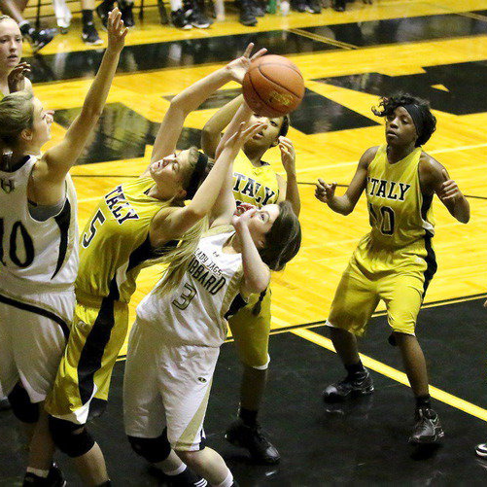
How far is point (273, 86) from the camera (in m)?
9.844
